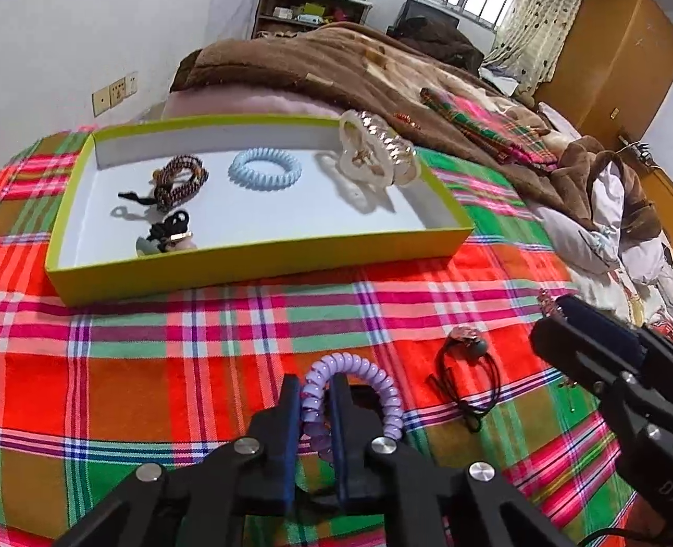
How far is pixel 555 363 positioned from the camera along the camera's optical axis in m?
0.11

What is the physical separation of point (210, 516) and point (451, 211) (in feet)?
0.83

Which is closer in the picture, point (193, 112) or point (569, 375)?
point (569, 375)

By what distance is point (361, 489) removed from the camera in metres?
0.06

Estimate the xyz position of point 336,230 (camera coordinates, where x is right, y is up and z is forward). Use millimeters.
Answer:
(0, 30, 222)

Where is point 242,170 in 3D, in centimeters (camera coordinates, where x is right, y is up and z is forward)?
(-6.9, 7.9, 22.6)

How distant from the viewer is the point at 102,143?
19.3 cm

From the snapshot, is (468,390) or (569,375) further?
(468,390)

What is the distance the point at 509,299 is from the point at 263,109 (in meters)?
0.37

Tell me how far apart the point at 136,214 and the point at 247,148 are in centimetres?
11.9

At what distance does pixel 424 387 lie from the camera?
165 millimetres

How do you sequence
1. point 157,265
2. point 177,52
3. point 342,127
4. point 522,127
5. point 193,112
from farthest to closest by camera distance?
point 177,52 > point 522,127 > point 193,112 > point 342,127 > point 157,265

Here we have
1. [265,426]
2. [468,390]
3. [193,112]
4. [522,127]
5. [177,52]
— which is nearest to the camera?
[265,426]

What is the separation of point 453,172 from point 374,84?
1.049 feet

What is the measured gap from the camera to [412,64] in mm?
880

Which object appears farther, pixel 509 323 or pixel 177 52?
pixel 177 52

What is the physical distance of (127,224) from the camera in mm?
176

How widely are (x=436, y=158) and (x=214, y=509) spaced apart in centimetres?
39.5

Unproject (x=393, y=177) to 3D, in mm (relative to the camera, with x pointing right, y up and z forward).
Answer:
(44, 73, 236)

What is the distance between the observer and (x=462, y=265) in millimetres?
247

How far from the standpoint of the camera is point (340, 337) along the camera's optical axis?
0.564 feet

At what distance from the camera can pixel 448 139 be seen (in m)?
0.53

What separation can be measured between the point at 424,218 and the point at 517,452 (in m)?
0.20
